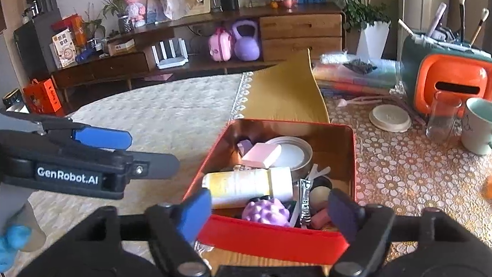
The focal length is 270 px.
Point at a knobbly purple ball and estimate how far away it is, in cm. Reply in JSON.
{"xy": [266, 212], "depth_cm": 26.4}
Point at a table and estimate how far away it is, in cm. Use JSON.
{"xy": [419, 172], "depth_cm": 35.7}
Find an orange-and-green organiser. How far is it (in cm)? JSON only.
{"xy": [451, 80], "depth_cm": 39.4}
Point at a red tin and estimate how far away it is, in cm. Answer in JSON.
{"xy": [276, 240], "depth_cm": 24.5}
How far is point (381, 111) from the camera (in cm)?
48.6
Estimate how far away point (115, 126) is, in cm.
54.7
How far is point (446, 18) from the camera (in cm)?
130.8
